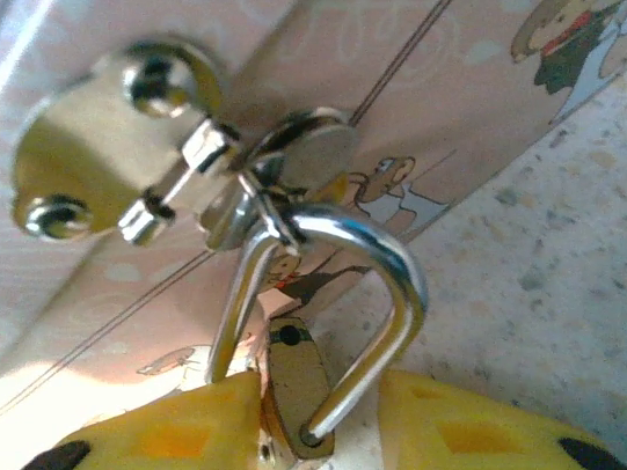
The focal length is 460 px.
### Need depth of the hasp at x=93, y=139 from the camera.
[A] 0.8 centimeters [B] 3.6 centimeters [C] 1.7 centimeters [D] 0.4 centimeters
[B] 3.6 centimeters

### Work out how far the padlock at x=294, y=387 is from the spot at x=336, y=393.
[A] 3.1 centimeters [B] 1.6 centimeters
[B] 1.6 centimeters

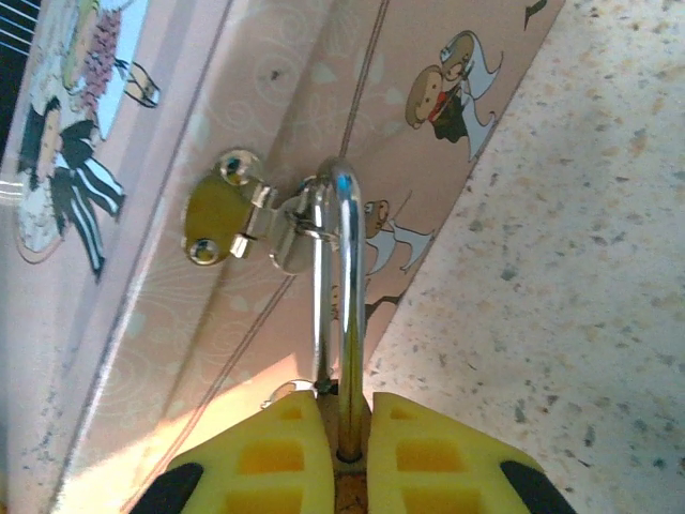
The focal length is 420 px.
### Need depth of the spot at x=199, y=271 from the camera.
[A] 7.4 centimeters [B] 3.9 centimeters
[A] 7.4 centimeters

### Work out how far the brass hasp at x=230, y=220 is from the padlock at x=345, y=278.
2.2 centimeters

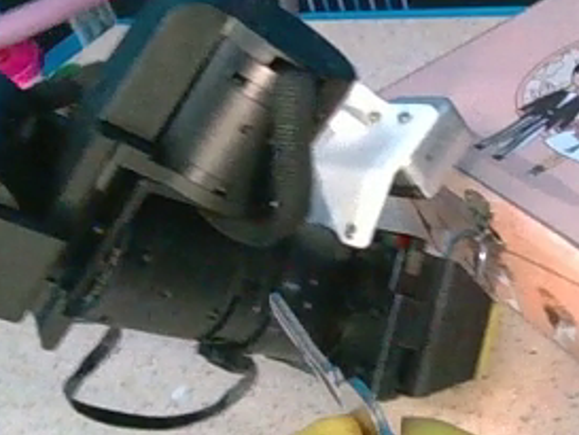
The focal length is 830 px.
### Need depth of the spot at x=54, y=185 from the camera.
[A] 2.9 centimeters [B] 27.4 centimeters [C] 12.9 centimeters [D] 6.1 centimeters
[B] 27.4 centimeters

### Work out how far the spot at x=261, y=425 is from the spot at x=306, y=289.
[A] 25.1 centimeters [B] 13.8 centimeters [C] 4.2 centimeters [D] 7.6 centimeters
[B] 13.8 centimeters

